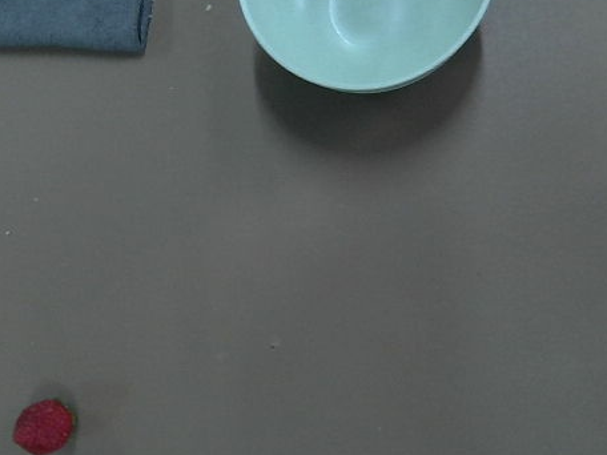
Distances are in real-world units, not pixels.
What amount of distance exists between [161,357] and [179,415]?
0.04m

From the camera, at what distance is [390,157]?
1.164 feet

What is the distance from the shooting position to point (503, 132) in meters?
0.34

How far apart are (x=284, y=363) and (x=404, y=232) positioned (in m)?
0.10

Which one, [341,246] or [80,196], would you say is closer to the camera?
[341,246]

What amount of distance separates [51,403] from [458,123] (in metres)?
0.29

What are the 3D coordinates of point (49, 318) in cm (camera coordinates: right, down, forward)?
(-15.9, 5.7, 39.7)

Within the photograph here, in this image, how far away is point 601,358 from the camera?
12.78 inches

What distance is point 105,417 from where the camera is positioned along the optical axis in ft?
1.26

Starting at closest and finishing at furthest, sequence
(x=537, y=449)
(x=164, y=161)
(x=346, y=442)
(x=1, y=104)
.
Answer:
(x=537, y=449), (x=346, y=442), (x=164, y=161), (x=1, y=104)

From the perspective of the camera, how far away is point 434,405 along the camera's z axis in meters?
0.34

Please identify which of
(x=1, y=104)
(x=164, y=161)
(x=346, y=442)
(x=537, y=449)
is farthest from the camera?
(x=1, y=104)

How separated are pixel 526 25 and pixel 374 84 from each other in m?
0.11

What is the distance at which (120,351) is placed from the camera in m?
0.39

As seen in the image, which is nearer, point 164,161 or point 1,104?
point 164,161

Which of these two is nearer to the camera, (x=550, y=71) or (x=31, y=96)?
(x=550, y=71)

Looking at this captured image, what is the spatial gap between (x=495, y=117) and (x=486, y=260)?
0.266 feet

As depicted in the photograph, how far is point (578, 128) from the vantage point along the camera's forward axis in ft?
1.09

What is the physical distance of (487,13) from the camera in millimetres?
346

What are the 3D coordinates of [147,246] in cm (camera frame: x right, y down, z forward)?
(-9.6, 1.2, 38.6)

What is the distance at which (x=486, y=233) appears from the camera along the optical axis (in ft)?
1.12

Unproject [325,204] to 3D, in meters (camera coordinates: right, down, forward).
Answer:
(0.013, -0.014, 0.362)

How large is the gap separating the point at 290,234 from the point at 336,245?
2.8cm
